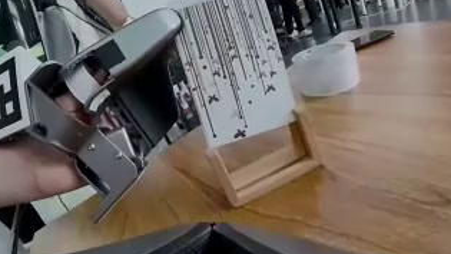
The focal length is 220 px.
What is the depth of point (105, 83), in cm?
15.4
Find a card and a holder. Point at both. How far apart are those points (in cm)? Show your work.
Card: pixel (234, 60), depth ≈ 18.8 cm
Holder: pixel (261, 162), depth ≈ 22.5 cm
Difference in the image plane ≈ 10.5 cm
Depth difference = 22.5 - 18.8 = 3.7 cm
Total distance = sqrt(difference in the image plane^2 + depth difference^2) = sqrt(10.5^2 + 3.7^2) = 11.1 cm
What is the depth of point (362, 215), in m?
0.135
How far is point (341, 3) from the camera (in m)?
3.676
